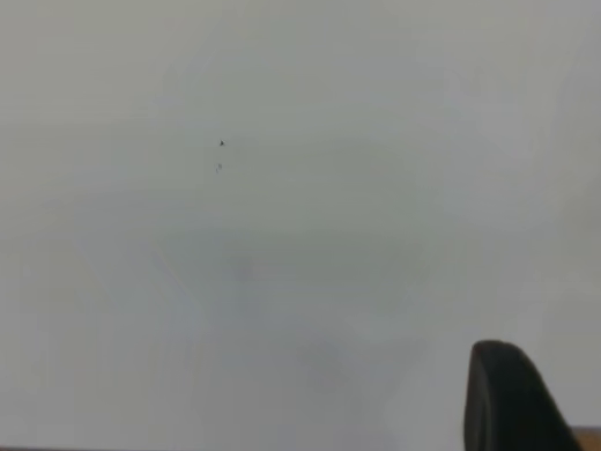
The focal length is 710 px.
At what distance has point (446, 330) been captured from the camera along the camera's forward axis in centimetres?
49.4

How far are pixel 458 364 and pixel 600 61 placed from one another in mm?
294

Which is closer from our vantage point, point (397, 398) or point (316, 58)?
point (397, 398)

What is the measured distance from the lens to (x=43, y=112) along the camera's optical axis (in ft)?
1.91

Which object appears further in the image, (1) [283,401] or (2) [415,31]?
(2) [415,31]

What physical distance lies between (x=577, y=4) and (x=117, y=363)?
0.49 meters

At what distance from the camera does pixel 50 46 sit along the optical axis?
611mm

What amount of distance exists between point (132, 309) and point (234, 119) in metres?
0.17

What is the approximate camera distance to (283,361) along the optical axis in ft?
1.59

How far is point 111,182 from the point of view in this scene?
1.809 feet

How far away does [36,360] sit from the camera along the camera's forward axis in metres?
0.49

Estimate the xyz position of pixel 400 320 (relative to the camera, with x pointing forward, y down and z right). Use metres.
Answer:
(0.498, 0.067, 0.070)

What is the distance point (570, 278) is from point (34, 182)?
408mm

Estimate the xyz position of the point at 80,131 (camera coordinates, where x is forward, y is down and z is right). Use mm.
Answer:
(573, -76, -177)

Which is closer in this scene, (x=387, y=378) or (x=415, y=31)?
(x=387, y=378)

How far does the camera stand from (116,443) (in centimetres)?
46.3

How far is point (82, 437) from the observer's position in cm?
46.5

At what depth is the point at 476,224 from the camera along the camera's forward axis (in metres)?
0.53

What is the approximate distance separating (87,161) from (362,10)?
0.27m

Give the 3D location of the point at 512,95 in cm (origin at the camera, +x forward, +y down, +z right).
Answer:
(58.2, -10.6, 17.3)

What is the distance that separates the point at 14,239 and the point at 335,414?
269mm
